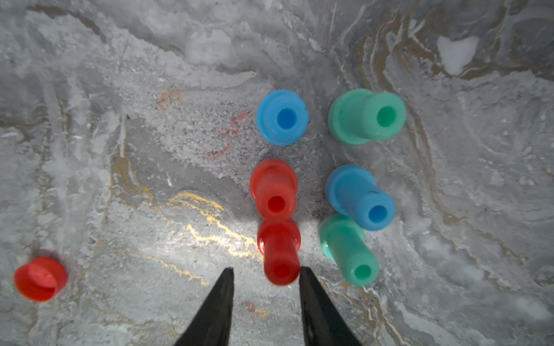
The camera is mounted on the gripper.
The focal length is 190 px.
jaw tips to the loose red cap at x=40, y=279 forward along the approach axis ... 2 centimetres
the loose red cap at x=40, y=279 sideways distance from gripper ... 15 centimetres left
the loose red cap at x=40, y=279 height off gripper centerline, wrist view ... 3 centimetres down
